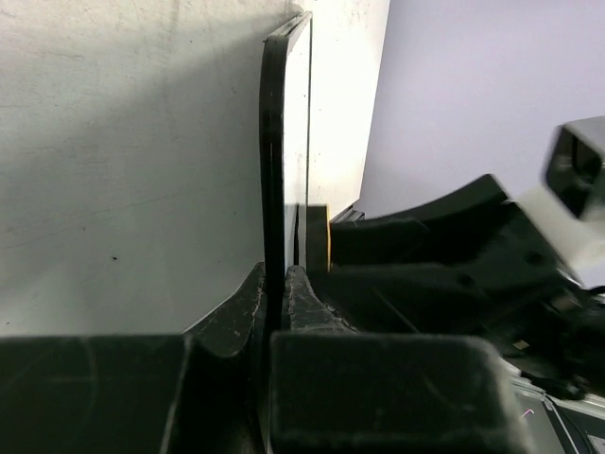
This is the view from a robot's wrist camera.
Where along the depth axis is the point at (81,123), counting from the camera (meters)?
0.144
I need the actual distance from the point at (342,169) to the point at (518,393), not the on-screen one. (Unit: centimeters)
66.3
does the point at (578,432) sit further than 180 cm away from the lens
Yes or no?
no
